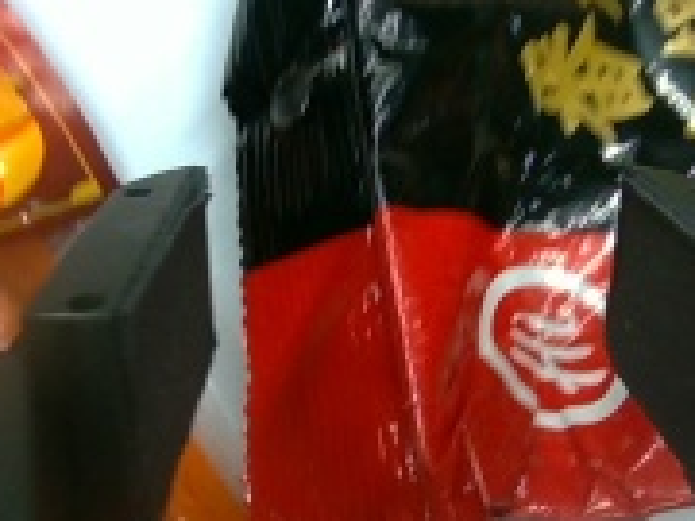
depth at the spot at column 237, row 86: 144 millimeters
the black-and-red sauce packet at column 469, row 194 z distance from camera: 128 millimeters
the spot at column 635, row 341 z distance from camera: 100 millimeters
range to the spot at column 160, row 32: 162 millimeters
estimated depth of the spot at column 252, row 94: 142 millimeters
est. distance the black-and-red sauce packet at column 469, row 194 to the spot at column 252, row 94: 41 millimeters
